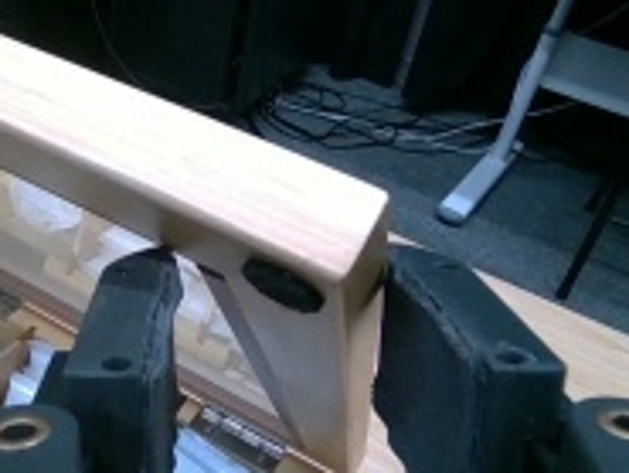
### does point 623,28 exceed 5 m in distance from the camera
[a] Yes [b] No
[b] No

### Where along the depth axis is point 49,113, counting from the camera?
[a] 0.15 m [b] 0.09 m
[b] 0.09 m

### Depth reading at point 226,59?
[a] 1.80 m [b] 1.12 m [c] 4.61 m [d] 2.88 m
[a] 1.80 m

### Please report the distance between the lens and point 409,22.
[a] 2.37 m [b] 1.40 m
[a] 2.37 m

### Quick check: how far is point 409,22 from point 440,182?
[a] 0.41 m [b] 0.66 m
[b] 0.66 m

